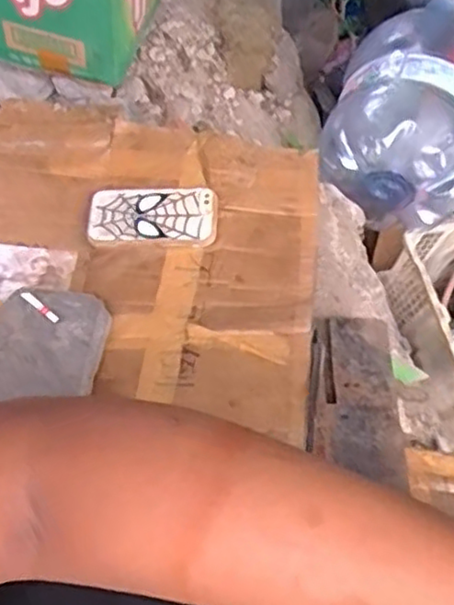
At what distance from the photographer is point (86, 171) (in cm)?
88.3

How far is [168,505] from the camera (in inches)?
10.34

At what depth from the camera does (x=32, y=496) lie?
0.886 feet

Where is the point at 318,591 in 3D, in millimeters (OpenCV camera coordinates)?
(34, 109, 259)

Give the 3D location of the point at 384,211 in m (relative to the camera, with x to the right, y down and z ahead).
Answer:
(0.265, -0.155, 1.138)

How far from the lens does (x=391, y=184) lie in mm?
1028

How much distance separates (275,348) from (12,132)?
0.474 metres

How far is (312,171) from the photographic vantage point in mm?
908

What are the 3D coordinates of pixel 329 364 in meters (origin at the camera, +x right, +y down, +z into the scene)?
(0.123, 0.074, 0.816)

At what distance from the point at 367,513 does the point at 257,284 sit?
546 mm

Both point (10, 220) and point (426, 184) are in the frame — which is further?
point (426, 184)

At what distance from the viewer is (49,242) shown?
846mm

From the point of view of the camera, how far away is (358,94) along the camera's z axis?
1.061 metres

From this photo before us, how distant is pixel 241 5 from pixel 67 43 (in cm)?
41.8

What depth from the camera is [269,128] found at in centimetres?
115.7

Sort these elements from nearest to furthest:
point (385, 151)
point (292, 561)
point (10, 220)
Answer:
1. point (292, 561)
2. point (10, 220)
3. point (385, 151)

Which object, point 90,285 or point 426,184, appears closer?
point 90,285

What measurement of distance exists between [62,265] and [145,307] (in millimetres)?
123

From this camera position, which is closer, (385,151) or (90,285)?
(90,285)

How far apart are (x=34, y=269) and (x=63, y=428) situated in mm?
587

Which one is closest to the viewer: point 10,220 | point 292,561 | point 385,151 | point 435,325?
point 292,561

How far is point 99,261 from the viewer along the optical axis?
32.64 inches

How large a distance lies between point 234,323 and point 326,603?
513mm
